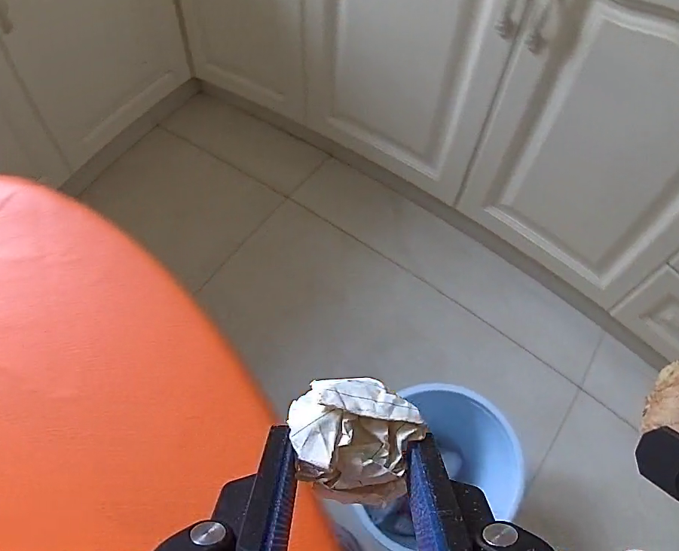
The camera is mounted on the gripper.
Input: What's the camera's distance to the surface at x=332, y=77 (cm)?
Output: 90.8 centimeters
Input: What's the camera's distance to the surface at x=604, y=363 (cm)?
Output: 91.1 centimeters
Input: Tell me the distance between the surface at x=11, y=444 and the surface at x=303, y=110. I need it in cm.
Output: 100.5 centimeters
